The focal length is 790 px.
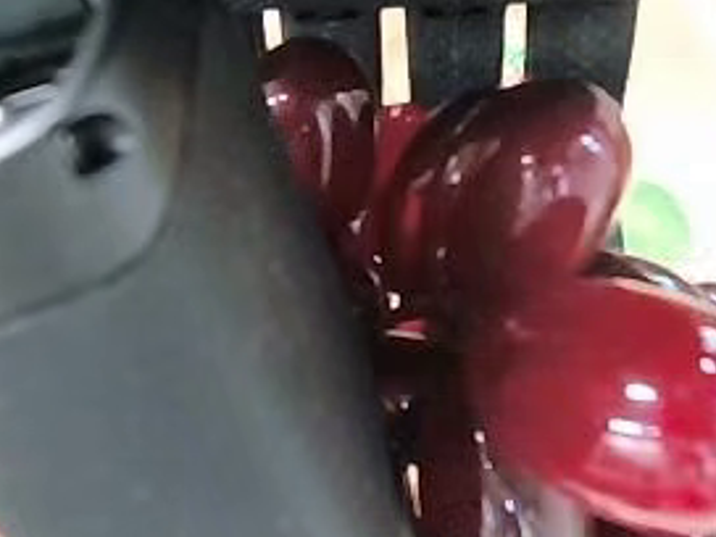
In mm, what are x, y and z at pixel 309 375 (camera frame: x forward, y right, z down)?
(60, -4, 8)

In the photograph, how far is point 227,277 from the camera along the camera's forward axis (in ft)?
0.170

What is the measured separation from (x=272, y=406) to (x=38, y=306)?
1.8 cm

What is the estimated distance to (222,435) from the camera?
0.055 metres

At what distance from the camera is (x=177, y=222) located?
48 mm

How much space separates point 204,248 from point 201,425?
1.3cm

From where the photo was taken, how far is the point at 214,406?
54 mm

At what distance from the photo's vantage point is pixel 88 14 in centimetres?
5.0

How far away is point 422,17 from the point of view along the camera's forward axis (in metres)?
0.099

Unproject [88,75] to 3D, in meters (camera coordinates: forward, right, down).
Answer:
(0.044, -0.015, -0.011)

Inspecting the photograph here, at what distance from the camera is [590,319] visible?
0.075 meters

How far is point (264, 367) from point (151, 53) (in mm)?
22

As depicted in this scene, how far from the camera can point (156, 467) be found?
5.5 centimetres

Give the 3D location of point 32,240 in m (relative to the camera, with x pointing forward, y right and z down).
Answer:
(0.044, -0.018, -0.002)

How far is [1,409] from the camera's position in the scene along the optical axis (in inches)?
1.96
